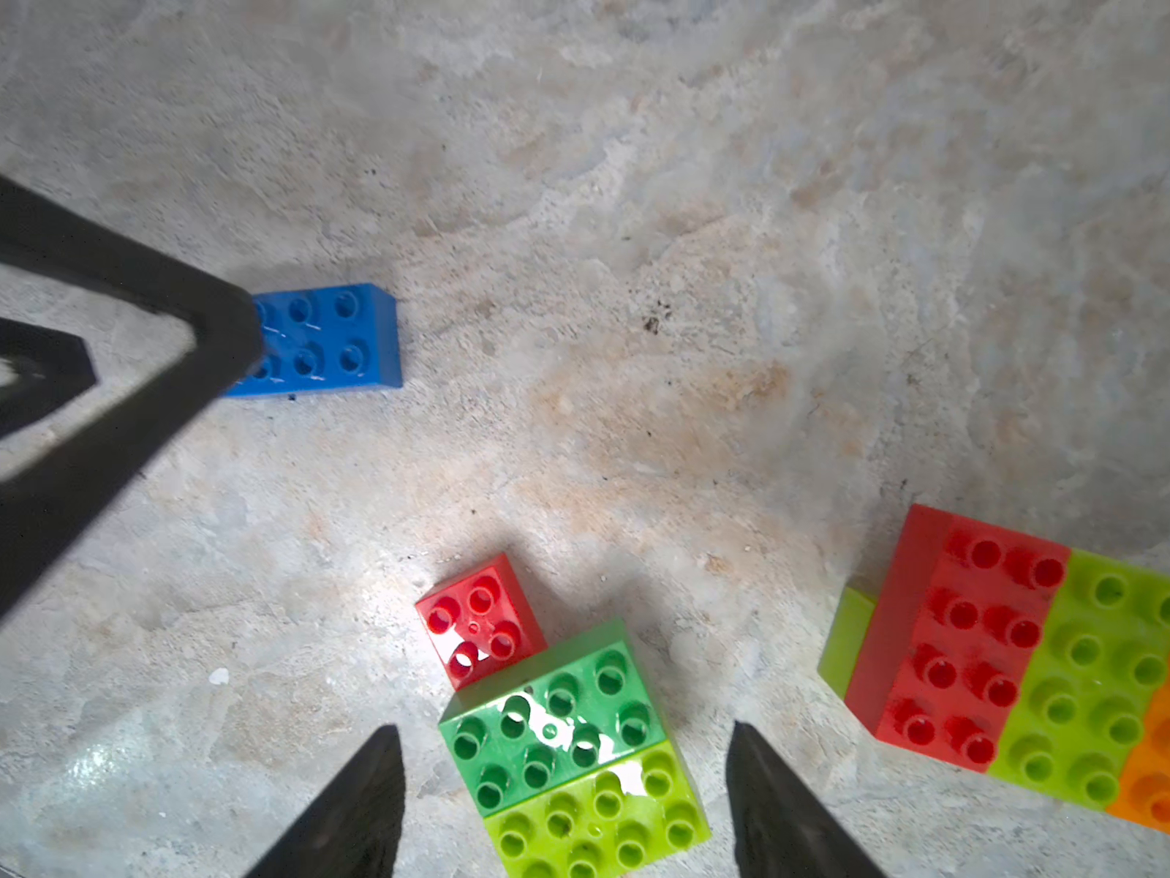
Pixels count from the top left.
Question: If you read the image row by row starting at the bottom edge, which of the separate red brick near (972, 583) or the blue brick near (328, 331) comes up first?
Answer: the separate red brick

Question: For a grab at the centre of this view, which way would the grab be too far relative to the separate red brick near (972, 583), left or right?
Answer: left

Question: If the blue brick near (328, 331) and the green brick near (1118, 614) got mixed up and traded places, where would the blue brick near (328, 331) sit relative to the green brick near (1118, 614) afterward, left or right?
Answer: right

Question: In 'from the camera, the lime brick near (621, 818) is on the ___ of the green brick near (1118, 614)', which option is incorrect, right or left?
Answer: right

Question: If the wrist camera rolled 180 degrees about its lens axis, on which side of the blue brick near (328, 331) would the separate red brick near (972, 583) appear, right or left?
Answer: left

